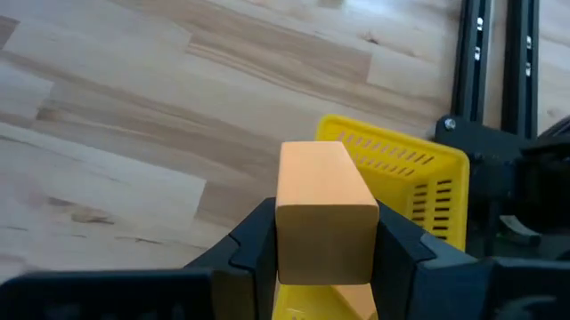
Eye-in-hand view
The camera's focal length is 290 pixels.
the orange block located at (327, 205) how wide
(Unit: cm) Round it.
3cm
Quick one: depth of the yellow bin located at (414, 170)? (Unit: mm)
238mm
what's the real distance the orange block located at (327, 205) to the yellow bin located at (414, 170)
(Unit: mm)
178mm
